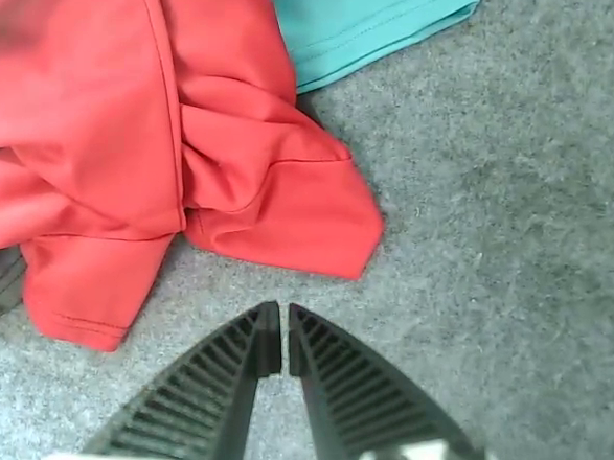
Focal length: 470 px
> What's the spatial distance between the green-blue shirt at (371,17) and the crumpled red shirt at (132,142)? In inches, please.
around 5.6 in
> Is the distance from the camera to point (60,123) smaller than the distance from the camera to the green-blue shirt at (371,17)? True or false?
true
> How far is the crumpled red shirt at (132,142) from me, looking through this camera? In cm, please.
around 20.7 cm
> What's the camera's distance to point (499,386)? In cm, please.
around 26.2 cm
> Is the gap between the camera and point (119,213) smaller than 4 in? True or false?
false
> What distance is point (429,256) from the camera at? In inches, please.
around 10.3 in
